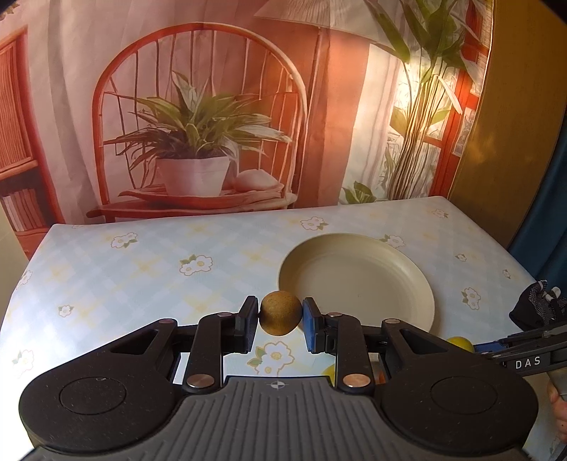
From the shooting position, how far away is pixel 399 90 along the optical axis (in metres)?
0.461

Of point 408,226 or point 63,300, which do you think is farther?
point 408,226

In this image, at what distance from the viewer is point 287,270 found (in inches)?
12.76

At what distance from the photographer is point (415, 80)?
445mm

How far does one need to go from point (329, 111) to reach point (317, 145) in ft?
0.250

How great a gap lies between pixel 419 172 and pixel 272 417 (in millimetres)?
701

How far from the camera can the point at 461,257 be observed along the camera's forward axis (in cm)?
39.4

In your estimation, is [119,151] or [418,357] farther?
[119,151]

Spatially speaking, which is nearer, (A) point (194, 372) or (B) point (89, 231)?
(A) point (194, 372)

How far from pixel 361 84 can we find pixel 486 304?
17.97 inches

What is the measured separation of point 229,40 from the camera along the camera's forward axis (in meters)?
0.343

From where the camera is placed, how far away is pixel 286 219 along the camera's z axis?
44.7cm

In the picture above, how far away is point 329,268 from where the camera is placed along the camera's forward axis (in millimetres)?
349

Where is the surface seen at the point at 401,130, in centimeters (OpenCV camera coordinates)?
(28.3, -24.2, 52.6)

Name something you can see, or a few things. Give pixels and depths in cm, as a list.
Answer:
- plate [419,284]: 30.7 cm
- small brown fruit [280,313]: 13.6 cm

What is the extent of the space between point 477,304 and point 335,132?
41.8cm

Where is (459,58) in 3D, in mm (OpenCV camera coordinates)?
(433, -424, 406)

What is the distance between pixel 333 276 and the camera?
13.30 inches
